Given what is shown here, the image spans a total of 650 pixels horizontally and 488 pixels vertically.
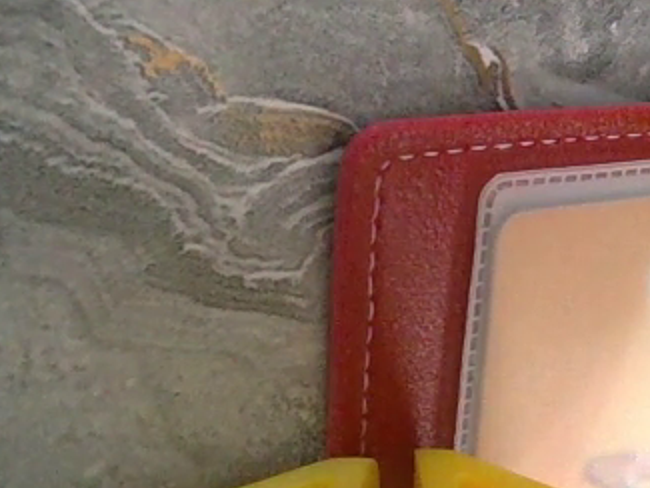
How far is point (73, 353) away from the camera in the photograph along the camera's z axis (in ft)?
0.24

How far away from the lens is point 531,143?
0.276 feet

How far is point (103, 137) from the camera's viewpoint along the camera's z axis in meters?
0.07

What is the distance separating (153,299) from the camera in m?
0.07

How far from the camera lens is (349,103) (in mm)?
78

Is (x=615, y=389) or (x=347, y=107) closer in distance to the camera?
(x=347, y=107)

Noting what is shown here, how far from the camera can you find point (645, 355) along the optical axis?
0.10 m

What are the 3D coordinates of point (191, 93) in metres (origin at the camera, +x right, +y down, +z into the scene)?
(-0.012, -0.013, 0.070)

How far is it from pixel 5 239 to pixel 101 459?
0.03 meters

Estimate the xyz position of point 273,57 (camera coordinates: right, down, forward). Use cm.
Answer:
(-0.5, -1.7, 7.2)

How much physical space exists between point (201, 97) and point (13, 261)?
21mm

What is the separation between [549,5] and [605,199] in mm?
23

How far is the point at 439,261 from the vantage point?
0.276 feet

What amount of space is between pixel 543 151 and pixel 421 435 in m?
0.04

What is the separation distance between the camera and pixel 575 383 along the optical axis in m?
0.10

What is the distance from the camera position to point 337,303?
8.3cm

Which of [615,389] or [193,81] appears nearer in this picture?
[193,81]

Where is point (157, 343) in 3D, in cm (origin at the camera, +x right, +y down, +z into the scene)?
(-1.6, 0.9, 7.7)

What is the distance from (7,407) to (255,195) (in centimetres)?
2.9

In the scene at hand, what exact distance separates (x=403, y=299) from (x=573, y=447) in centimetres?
3.7
